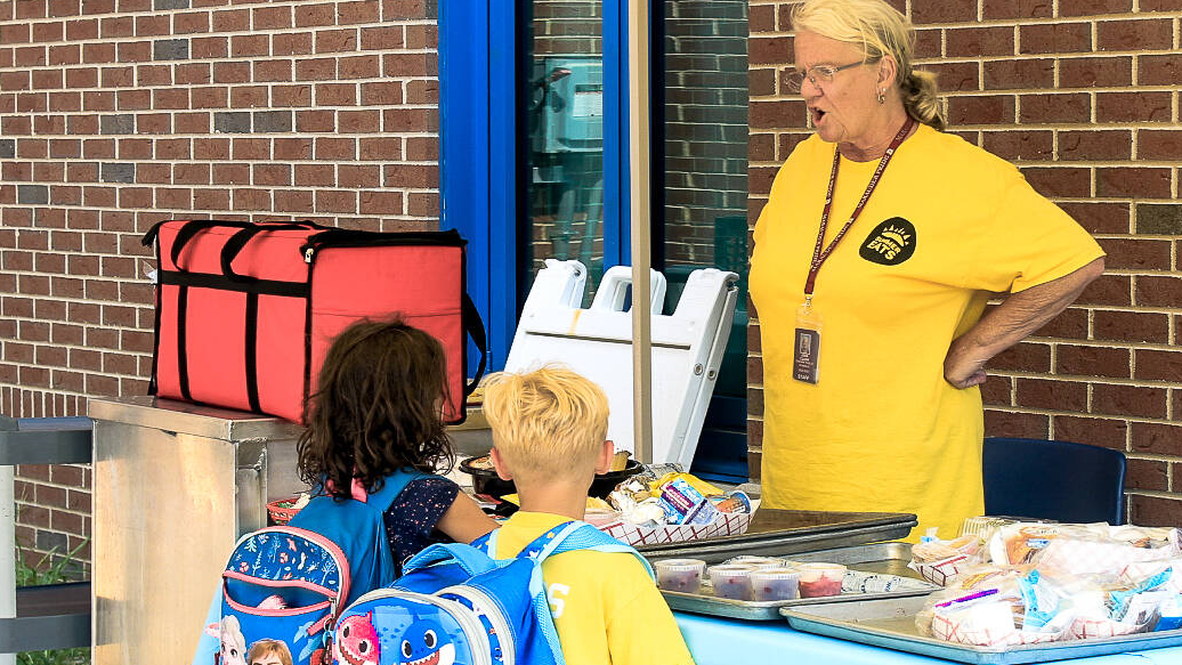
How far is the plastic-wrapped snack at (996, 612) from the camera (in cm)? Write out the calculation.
Opposite edges: (921, 613), (1071, 613)
Real size ~ 21.6 cm
Size in pixels = 1071 - 921 = 150 px
Focal length ~ 2090 px
Distance = focal length * real size / size in pixels = 2090 * 21.6 / 150 = 301.0 cm
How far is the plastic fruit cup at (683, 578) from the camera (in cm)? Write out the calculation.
Opposite edges: (654, 571), (706, 574)
Real size ~ 8.5 cm
Size in pixels = sqrt((706 - 654)**2 + (574 - 571)**2) = 52 px
Distance = focal length * real size / size in pixels = 2090 * 8.5 / 52 = 341.6 cm
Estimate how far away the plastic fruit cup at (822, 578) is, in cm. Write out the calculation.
Opposite edges: (797, 579), (844, 579)
Real size ~ 7.5 cm
Size in pixels = 844 - 797 = 47 px
Distance = focal length * real size / size in pixels = 2090 * 7.5 / 47 = 333.5 cm
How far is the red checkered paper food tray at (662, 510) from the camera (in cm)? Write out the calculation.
Opposite edges: (590, 519), (755, 502)
Real size ~ 29.2 cm
Size in pixels = sqrt((755 - 590)**2 + (519 - 502)**2) = 166 px
Distance = focal length * real size / size in pixels = 2090 * 29.2 / 166 = 367.6 cm
